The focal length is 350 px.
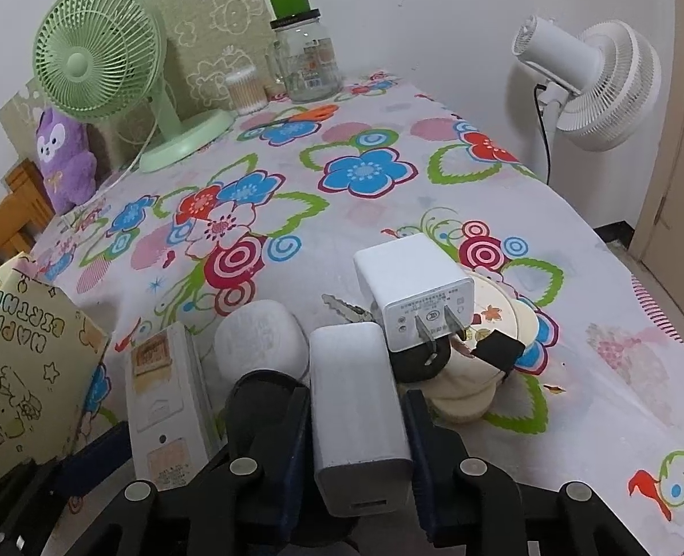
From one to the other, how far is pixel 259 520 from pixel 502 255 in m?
0.183

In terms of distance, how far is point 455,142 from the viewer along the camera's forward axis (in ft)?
0.971

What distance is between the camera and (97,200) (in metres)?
0.481

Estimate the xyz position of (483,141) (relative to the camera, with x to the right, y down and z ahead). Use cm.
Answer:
(12.9, -13.0, 29.1)

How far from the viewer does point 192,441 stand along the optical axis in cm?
13.2

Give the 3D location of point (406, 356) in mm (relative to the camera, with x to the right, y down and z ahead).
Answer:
(26, 32, 142)

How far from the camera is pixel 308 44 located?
1.370ft

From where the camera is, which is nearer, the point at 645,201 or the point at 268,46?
the point at 268,46

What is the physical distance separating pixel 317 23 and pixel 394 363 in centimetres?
48.0

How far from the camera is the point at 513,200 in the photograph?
0.728ft

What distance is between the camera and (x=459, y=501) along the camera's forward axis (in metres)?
0.063

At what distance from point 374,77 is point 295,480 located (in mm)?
583

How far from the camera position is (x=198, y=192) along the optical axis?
0.345 metres

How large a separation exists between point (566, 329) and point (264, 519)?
157 millimetres

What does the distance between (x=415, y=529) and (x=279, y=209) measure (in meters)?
0.239

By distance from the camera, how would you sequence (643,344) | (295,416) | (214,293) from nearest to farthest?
(295,416)
(643,344)
(214,293)

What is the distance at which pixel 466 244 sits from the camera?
0.202 meters

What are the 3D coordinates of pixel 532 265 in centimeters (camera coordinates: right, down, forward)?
(10.7, -0.9, 17.9)

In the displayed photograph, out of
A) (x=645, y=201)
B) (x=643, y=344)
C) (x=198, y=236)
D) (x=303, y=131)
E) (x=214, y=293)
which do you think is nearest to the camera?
(x=643, y=344)

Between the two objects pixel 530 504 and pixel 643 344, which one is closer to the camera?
pixel 530 504

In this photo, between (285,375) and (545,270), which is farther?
(545,270)

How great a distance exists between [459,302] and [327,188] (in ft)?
0.581

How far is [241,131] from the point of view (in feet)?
1.508
